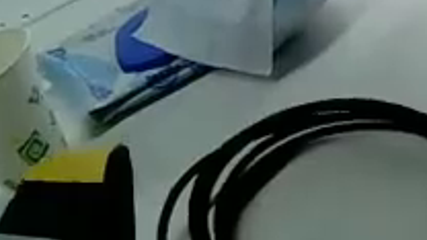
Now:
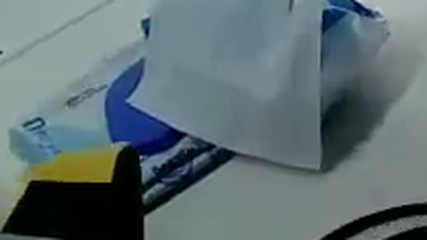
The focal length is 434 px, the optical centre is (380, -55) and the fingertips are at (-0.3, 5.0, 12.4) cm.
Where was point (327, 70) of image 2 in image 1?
[281, 4]
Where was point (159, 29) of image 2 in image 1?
out of view
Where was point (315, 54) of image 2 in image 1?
out of view
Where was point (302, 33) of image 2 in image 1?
out of view
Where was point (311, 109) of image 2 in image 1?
[265, 31]
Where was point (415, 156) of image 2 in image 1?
[345, 71]
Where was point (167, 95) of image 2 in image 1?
[163, 28]
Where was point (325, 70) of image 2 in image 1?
[278, 3]
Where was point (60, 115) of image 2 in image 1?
[78, 47]
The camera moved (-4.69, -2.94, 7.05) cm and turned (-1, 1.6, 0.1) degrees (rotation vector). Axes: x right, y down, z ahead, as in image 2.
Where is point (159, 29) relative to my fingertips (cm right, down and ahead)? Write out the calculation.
Same point in image 1: out of view, so can't triangulate
Depth by eye ≈ 24.6 cm
Right of the camera ≈ -14.0 cm
Down from the camera ≈ 5.3 cm
From the fingertips = (right, down, depth) - fingertips = (-14.0, 5.3, 24.6) - (-0.3, 5.0, 12.4) = (-13.7, 0.3, 12.2) cm
Between the fingers? no
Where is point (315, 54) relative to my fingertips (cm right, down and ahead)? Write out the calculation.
Same point in image 1: out of view, so can't triangulate
Depth by eye ≈ 19.6 cm
Right of the camera ≈ -3.0 cm
Down from the camera ≈ 5.1 cm
From the fingertips = (right, down, depth) - fingertips = (-3.0, 5.1, 19.6) - (-0.3, 5.0, 12.4) = (-2.7, 0.1, 7.2) cm
Between the fingers? no
